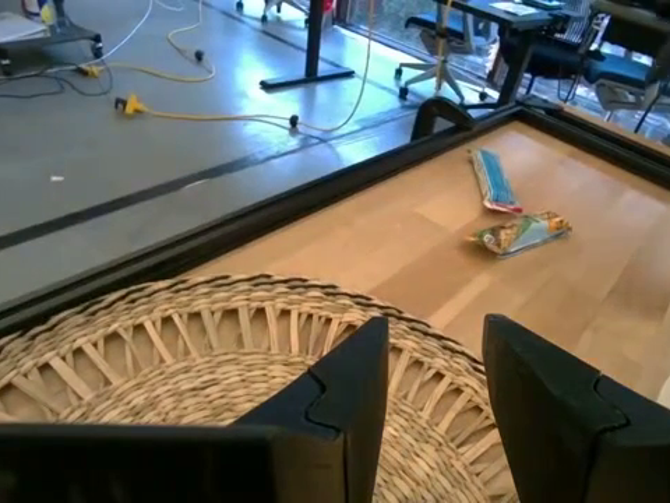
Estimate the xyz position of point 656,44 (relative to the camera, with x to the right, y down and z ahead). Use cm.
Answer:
(61.2, -39.6, 80.0)

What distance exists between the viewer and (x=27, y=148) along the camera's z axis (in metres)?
2.06

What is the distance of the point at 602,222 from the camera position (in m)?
0.47

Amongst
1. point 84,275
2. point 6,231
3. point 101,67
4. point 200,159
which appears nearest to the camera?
point 84,275

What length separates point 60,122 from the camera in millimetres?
2258

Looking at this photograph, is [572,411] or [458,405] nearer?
[572,411]

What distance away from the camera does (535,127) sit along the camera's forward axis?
2.183ft

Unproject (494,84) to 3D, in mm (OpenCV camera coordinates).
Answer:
(1044, -1089, 2861)

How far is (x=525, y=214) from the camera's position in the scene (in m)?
0.44

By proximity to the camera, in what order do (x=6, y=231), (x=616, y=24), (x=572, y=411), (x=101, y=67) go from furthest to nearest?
1. (x=101, y=67)
2. (x=6, y=231)
3. (x=616, y=24)
4. (x=572, y=411)

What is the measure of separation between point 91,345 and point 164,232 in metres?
1.54

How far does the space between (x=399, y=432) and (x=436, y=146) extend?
1.226ft

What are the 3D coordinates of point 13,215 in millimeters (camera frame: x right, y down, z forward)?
(-1134, -126, 1716)

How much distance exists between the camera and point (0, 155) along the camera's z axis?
1986mm

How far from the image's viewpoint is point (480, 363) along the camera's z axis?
0.30 metres

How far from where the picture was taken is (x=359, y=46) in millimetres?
3742

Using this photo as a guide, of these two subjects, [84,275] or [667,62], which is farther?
[667,62]

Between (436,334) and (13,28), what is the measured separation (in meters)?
3.16

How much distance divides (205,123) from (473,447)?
8.020ft

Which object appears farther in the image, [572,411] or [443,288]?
[443,288]

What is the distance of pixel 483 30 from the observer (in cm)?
283.0

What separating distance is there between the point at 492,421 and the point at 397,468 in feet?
0.23

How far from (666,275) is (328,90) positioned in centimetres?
285.7
